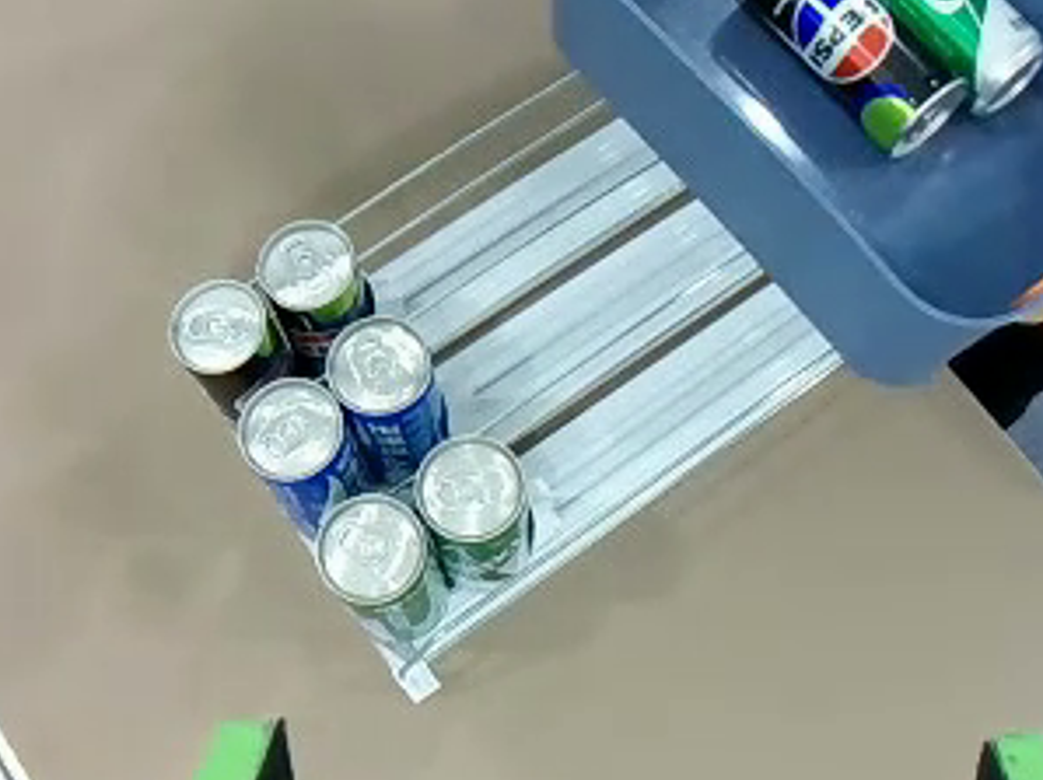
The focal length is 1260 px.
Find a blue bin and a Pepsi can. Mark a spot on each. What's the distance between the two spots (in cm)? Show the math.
Blue bin: at (817, 201), depth ≈ 50.9 cm
Pepsi can: at (383, 369), depth ≈ 60.2 cm
Offset in the image plane ≈ 20.5 cm
Depth offset = 60.2 − 50.9 = 9.3 cm
Total distance = √(offset in the image plane² + depth offset²) = √(20.5² + 9.3²) = 22.5 cm
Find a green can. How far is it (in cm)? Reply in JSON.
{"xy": [943, 8], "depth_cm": 56.1}
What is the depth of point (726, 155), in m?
0.556
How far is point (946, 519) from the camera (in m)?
0.735
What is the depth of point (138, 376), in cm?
74.6
